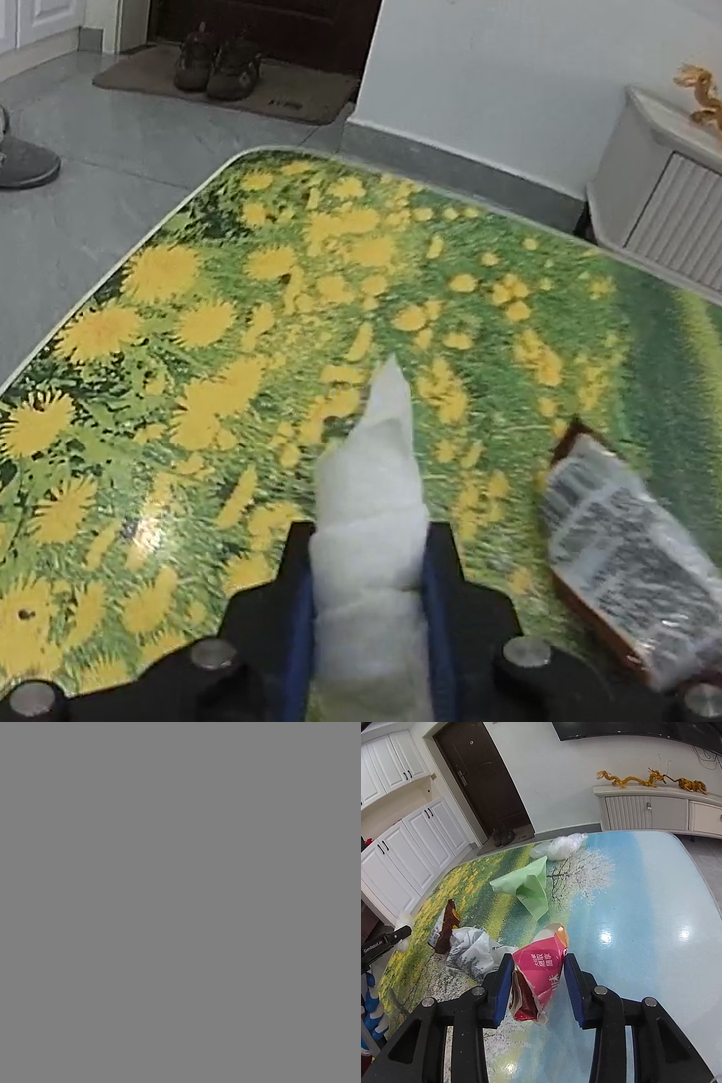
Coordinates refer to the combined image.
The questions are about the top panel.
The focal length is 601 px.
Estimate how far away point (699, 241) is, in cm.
103.8
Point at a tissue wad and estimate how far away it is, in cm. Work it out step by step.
Position in the image: (369, 555)
Endpoints: (309, 557), (423, 554)
Apparent span = sqrt((423 - 309)^2 + (557 - 554)^2) = 114 px
Physical span: about 2.2 cm
Depth = focal length * physical span / apparent span = 601 * 2.2 / 114 = 11.6 cm
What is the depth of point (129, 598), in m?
0.144
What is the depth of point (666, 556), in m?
0.151
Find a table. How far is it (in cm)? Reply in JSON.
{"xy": [203, 311], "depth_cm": 22.8}
